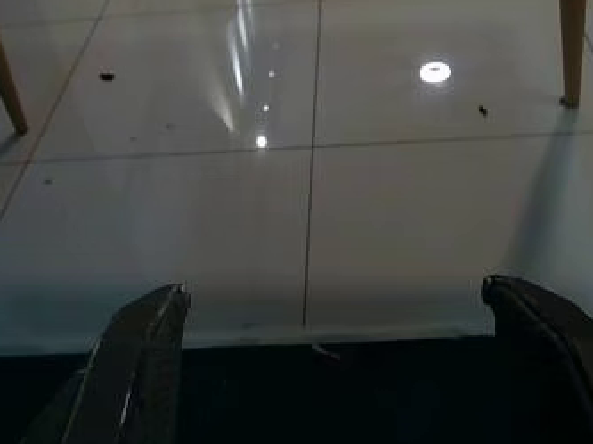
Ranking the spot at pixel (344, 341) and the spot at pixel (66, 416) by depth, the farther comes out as the spot at pixel (344, 341).
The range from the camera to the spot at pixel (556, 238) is 43.4 in.
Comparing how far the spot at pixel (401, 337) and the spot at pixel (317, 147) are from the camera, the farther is the spot at pixel (317, 147).
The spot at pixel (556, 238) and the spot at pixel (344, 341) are 14.4 in apart.
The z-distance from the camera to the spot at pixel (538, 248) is 43.0 in.
